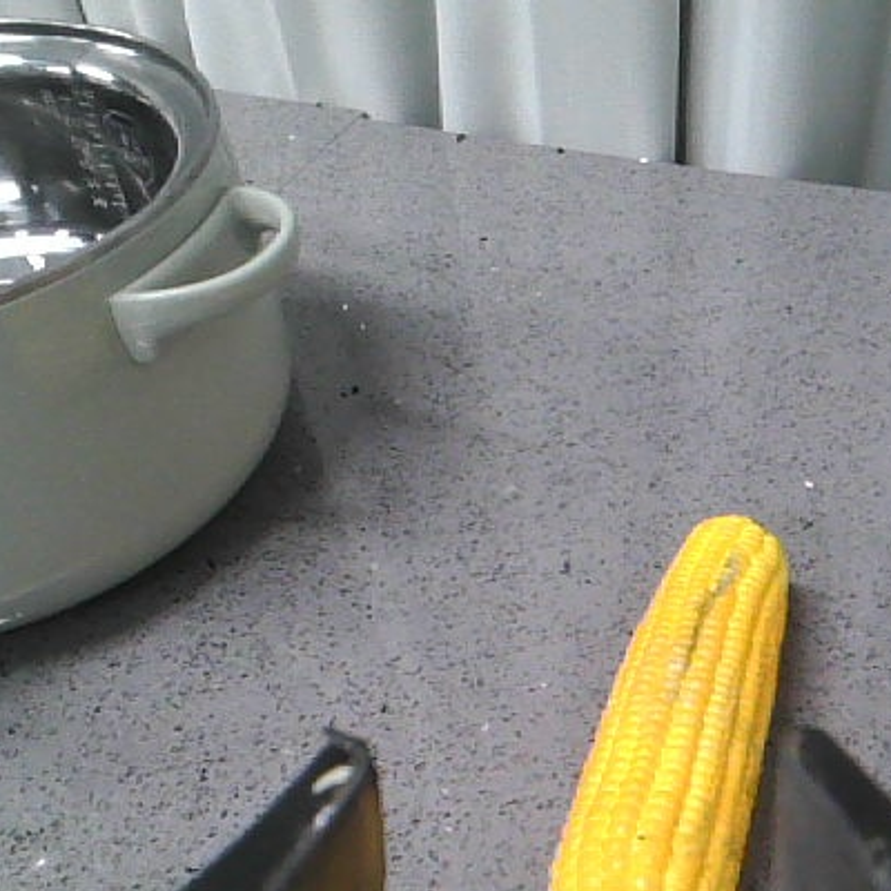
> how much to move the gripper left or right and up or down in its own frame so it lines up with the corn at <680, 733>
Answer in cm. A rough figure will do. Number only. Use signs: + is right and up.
+3, -9
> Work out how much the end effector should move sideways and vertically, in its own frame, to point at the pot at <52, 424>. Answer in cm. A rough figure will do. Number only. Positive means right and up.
-16, -2
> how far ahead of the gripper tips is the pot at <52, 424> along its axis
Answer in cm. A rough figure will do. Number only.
22
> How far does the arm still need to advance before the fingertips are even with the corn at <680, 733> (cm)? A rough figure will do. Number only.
16
